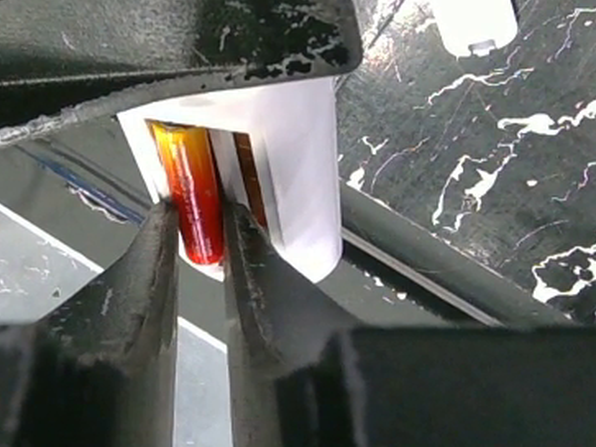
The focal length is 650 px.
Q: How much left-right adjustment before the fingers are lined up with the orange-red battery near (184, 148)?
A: left 0.3 cm
